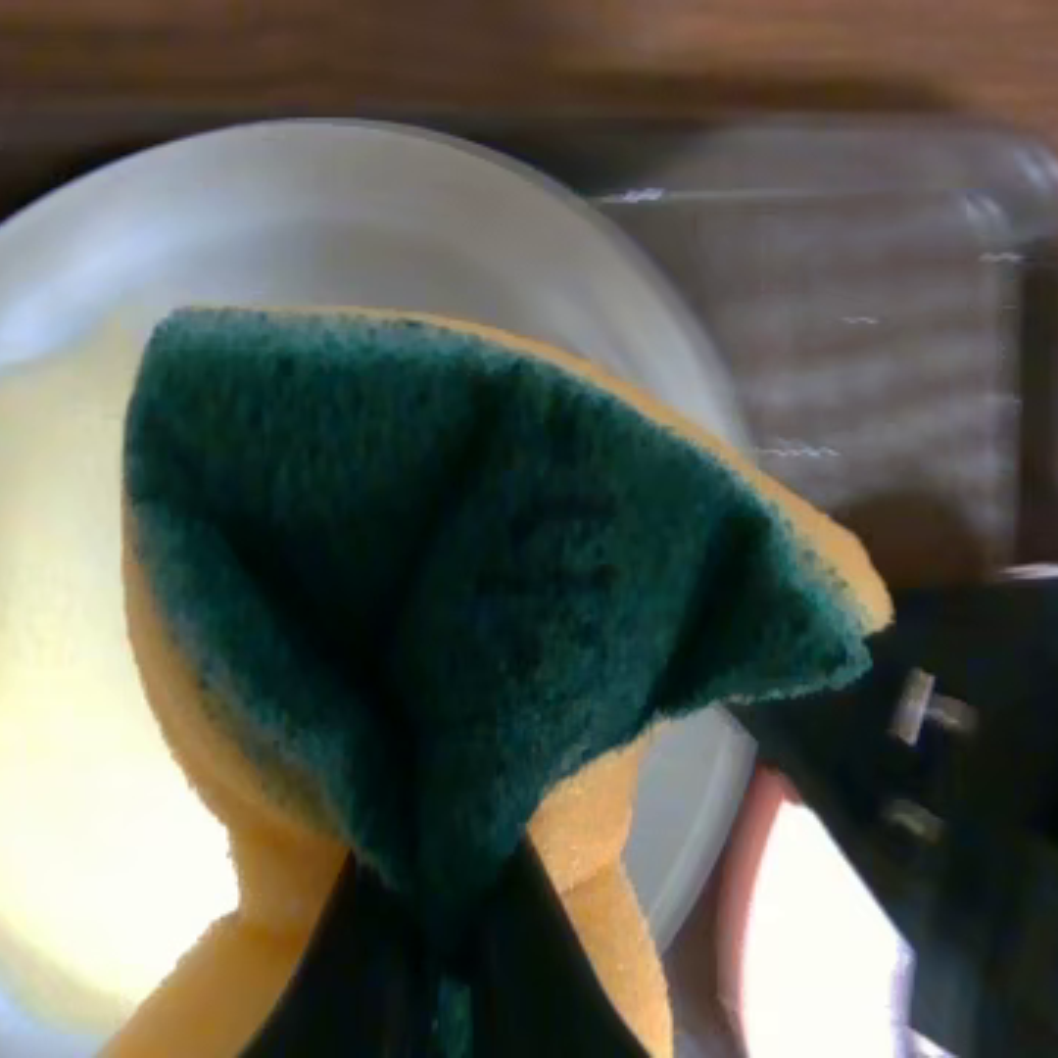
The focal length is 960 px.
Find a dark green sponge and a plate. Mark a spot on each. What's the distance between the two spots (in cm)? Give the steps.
Dark green sponge: at (480, 577), depth: about 8.3 cm
Plate: at (368, 216), depth: about 17.6 cm
Offset in the image plane: about 6.5 cm
Depth offset = 17.6 - 8.3 = 9.3 cm
Distance = sqrt(offset in the image plane^2 + depth offset^2) = sqrt(6.5^2 + 9.3^2) = 11.3 cm
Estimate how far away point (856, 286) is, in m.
0.248
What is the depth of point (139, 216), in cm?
15.3
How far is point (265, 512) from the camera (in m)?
0.084
